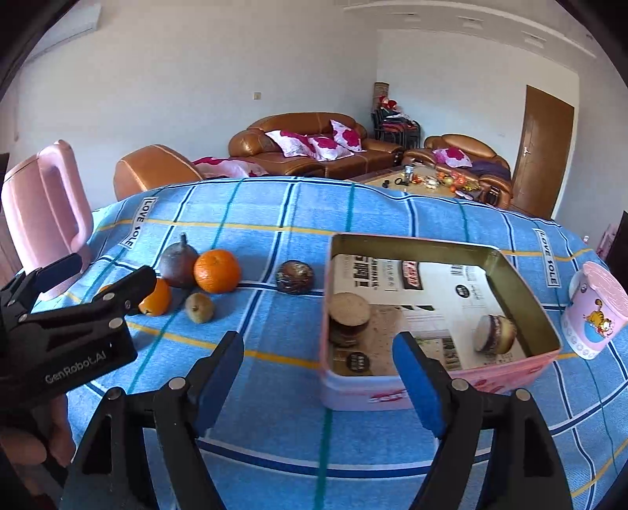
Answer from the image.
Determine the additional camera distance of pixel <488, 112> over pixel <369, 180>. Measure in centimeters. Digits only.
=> 84.8
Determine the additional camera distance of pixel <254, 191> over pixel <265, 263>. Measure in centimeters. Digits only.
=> 4.1
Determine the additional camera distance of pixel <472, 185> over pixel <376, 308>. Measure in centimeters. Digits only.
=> 145.8
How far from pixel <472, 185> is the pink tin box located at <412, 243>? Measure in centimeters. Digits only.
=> 202.9
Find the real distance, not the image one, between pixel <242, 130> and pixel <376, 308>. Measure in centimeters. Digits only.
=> 263.1
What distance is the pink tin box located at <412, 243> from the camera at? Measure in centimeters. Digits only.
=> 23.5
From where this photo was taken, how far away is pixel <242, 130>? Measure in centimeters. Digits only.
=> 218.4
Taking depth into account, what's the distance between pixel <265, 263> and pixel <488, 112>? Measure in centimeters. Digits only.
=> 422.3
